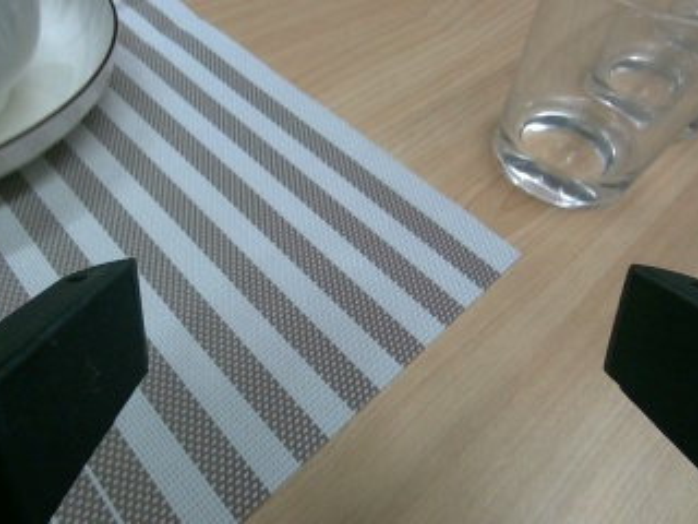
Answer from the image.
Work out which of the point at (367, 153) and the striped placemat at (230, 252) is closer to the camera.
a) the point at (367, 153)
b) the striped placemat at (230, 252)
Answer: b)
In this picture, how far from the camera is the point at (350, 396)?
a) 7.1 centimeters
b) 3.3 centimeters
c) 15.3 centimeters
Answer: c)
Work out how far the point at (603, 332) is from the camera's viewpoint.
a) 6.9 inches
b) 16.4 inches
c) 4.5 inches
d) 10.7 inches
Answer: a)
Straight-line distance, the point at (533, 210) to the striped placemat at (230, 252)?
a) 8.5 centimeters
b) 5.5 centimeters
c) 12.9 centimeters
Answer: c)
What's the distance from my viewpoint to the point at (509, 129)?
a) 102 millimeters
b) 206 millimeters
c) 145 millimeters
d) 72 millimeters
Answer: b)
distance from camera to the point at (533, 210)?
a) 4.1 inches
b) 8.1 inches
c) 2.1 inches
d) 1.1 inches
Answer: b)
